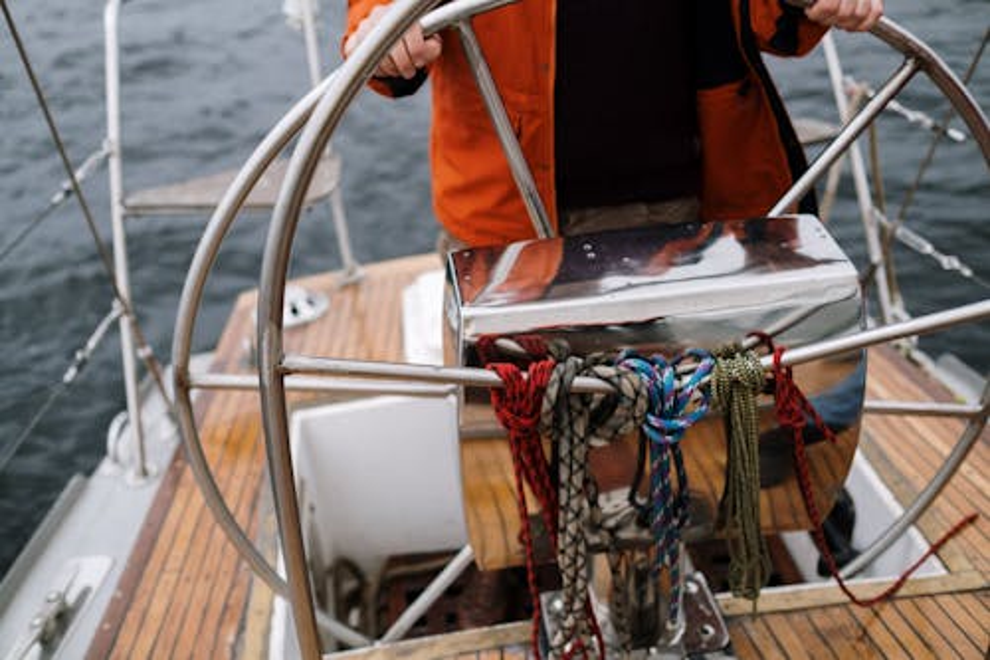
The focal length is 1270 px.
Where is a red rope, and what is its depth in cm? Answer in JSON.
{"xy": [527, 462], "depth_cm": 127.2}
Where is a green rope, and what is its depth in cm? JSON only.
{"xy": [741, 470], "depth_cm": 129.3}
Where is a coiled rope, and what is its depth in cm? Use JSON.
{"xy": [579, 484], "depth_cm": 125.9}
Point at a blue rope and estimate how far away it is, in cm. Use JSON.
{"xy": [668, 450], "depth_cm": 125.3}
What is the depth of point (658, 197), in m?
1.621
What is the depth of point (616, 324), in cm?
125.7
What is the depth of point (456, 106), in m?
1.565
